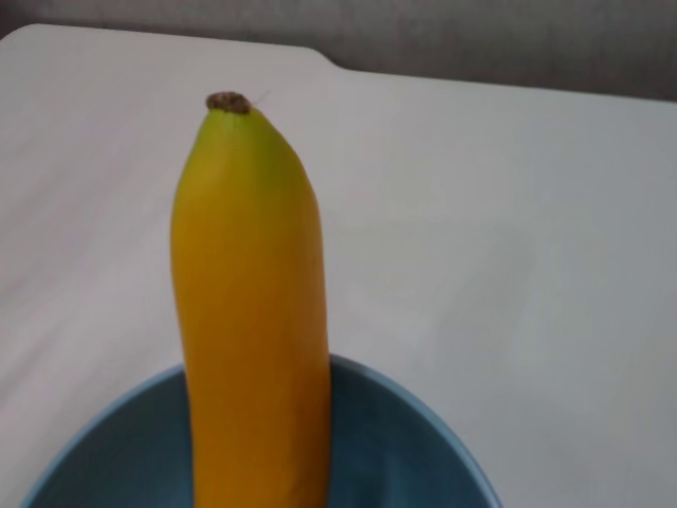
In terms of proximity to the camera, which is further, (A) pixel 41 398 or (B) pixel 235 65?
(B) pixel 235 65

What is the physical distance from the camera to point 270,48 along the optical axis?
1.888ft

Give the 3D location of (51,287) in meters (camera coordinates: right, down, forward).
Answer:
(-0.196, 0.021, 0.431)

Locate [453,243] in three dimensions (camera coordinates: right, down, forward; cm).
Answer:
(6.3, -0.7, 37.6)

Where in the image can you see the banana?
(249, 318)

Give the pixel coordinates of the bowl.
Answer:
(423,434)

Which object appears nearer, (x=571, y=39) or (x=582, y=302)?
(x=582, y=302)

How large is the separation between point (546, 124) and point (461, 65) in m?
0.112

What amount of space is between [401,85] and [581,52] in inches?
5.10

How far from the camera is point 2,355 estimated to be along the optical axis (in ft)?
1.314

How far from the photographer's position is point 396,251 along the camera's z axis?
382 mm

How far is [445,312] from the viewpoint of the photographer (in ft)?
1.132

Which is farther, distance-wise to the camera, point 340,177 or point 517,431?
point 340,177

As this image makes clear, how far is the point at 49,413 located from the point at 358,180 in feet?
0.766

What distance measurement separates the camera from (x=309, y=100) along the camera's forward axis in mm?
508

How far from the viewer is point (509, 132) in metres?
0.429

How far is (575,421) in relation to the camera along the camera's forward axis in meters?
0.290

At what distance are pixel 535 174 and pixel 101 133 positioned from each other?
1.176ft

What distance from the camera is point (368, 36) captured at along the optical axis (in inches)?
20.88
